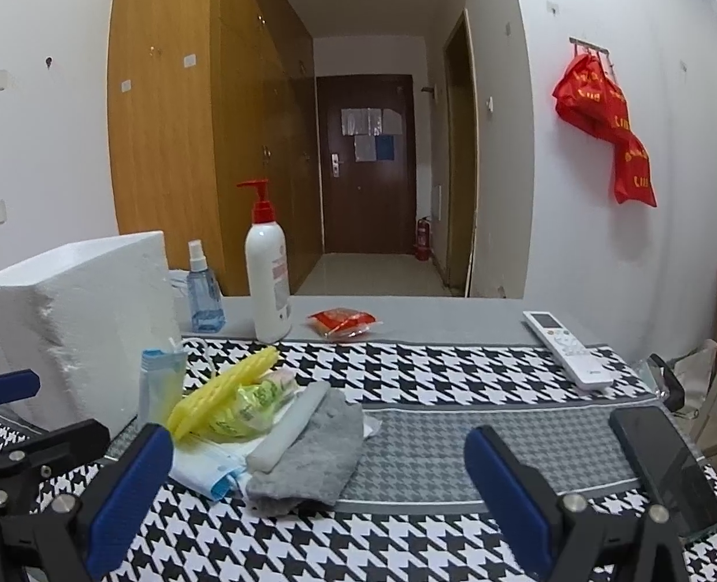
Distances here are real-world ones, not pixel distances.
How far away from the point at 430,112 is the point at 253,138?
2.38m

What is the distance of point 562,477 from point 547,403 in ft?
0.33

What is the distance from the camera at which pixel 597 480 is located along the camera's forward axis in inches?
8.11

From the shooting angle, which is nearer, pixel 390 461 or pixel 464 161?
pixel 390 461

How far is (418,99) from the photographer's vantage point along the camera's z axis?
133.97 inches

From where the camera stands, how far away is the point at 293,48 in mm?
2487

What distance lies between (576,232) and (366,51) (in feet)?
10.61

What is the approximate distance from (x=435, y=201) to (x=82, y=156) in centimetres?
301.4

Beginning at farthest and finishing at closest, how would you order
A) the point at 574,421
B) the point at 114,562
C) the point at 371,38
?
the point at 371,38 → the point at 574,421 → the point at 114,562

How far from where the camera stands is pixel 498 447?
0.09 metres

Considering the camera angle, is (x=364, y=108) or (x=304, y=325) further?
(x=364, y=108)

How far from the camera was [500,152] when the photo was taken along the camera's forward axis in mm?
1522

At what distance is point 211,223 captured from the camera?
1.43 metres

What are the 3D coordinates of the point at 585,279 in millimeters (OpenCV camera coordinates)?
(960, -71, 1272)

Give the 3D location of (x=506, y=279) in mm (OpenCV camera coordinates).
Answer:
(682, -65, 1526)

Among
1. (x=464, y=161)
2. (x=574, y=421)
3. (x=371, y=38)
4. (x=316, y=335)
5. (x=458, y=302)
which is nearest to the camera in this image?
(x=574, y=421)

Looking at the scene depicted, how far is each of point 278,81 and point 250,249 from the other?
2.31 meters

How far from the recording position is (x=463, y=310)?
528mm

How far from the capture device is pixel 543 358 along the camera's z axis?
390 mm

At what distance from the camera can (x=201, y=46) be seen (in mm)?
1153

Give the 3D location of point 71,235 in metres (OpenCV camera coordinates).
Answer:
(-1.197, -0.276, 1.130)

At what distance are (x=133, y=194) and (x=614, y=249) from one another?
7.102 feet

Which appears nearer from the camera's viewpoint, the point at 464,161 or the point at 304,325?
the point at 304,325
